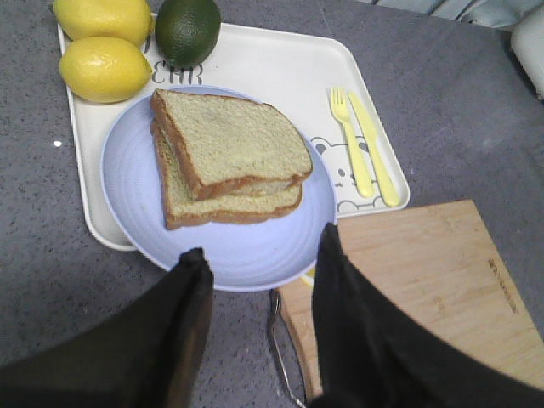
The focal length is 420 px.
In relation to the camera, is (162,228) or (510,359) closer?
(162,228)

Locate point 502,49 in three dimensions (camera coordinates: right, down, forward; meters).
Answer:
(0.466, -0.274, 0.852)

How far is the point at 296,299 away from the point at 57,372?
1.091 feet

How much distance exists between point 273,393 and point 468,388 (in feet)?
1.059

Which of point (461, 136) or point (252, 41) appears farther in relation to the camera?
point (461, 136)

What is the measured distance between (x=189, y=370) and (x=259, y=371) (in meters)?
0.286

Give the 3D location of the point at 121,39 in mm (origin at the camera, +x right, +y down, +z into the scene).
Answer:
(-135, -130, 375)

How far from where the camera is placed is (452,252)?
0.498 meters

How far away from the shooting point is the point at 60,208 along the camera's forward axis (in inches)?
13.48

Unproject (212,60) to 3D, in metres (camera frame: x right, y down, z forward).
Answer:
(-0.070, -0.146, 0.490)

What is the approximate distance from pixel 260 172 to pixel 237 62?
0.209 meters

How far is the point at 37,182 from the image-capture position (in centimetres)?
34.4

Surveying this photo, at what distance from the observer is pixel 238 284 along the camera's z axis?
0.332m

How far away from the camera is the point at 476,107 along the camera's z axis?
708 mm

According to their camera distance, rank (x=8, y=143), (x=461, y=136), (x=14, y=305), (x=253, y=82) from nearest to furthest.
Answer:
(x=14, y=305)
(x=8, y=143)
(x=253, y=82)
(x=461, y=136)

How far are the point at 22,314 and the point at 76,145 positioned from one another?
0.138 meters

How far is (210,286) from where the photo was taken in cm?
11.3

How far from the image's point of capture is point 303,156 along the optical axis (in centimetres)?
40.2

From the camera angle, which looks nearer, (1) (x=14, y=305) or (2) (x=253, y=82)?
(1) (x=14, y=305)

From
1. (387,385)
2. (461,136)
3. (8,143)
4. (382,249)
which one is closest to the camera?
(387,385)

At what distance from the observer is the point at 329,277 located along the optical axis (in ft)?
0.367

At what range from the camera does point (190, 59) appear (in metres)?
0.435

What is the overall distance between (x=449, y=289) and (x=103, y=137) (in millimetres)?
397
